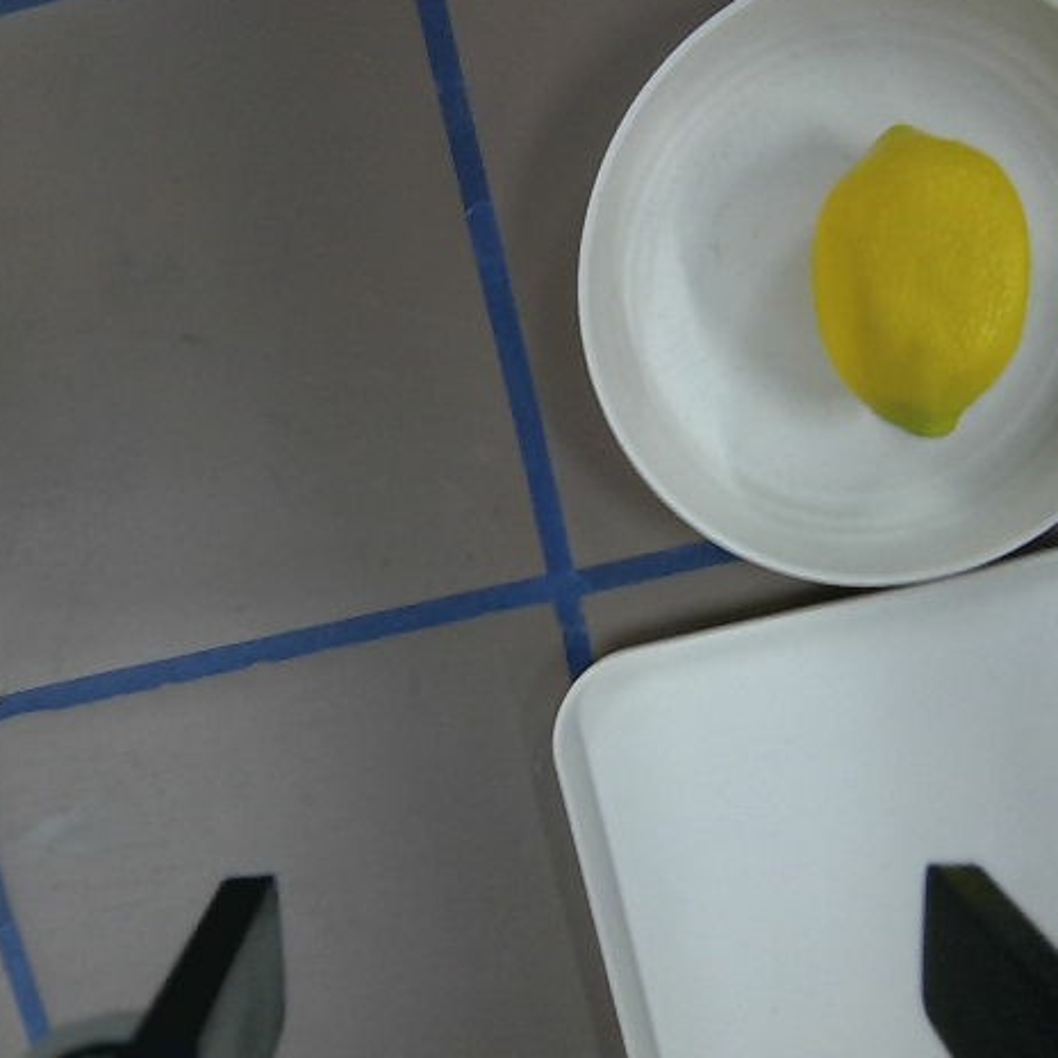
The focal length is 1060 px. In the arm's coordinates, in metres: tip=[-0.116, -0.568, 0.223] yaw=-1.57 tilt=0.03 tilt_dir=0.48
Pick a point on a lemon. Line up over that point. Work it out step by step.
Lemon: at (924, 226)
Going straight down, the gripper lands at: (559, 616)
Offset right in the image ~ 0.105 m
Offset up in the image ~ 0.124 m
Image right, in the arm's axes = (cos(yaw), sin(yaw)) = (cos(-1.57), sin(-1.57)) = (0.001, -1.000)
Image up, in the arm's axes = (-sin(yaw), cos(yaw)) = (1.000, 0.001)
Move = offset right * image right + offset up * image up = 0.105 * (0.001, -1.000) + 0.124 * (1.000, 0.001) = (0.124, -0.105) m
Goal = tip + move = (-0.116, -0.568) + (0.124, -0.105) = (0.008, -0.673) m
Length of the move = sqrt(0.124**2 + (-0.105)**2) = 0.162 m
Lined up before moving (within 0.02 m)? 0.162 >= 0.02, so no
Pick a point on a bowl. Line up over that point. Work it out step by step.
Bowl: at (726, 403)
Going straight down, the gripper lands at: (559, 616)
Offset right in the image ~ 0.059 m
Offset up in the image ~ 0.076 m
Image right, in the arm's axes = (cos(yaw), sin(yaw)) = (cos(-1.57), sin(-1.57)) = (0.001, -1.000)
Image up, in the arm's axes = (-sin(yaw), cos(yaw)) = (1.000, 0.001)
Move = offset right * image right + offset up * image up = 0.059 * (0.001, -1.000) + 0.076 * (1.000, 0.001) = (0.076, -0.059) m
Goal = tip + move = (-0.116, -0.568) + (0.076, -0.059) = (-0.040, -0.627) m
Length of the move = sqrt(0.076**2 + (-0.059)**2) = 0.096 m
Lined up before moving (within 0.02 m)? 0.096 >= 0.02, so no
